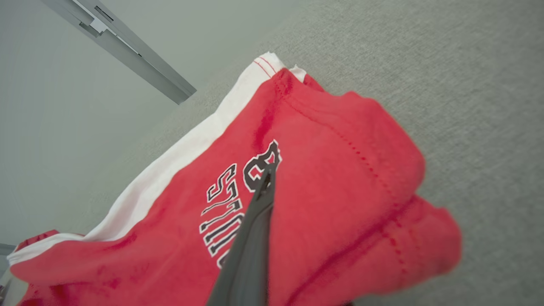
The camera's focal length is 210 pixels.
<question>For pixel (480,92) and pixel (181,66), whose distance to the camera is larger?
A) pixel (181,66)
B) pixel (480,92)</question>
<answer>A</answer>
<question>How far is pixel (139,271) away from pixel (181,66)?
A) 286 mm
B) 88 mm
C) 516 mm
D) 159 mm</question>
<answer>C</answer>
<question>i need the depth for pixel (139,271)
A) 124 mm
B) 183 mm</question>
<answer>A</answer>
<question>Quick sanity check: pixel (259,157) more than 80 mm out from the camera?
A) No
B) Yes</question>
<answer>B</answer>
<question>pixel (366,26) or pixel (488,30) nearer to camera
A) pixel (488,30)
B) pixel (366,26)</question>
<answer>A</answer>
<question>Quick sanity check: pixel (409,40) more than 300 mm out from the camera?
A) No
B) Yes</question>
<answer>A</answer>
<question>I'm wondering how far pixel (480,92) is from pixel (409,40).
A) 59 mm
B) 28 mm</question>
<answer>A</answer>
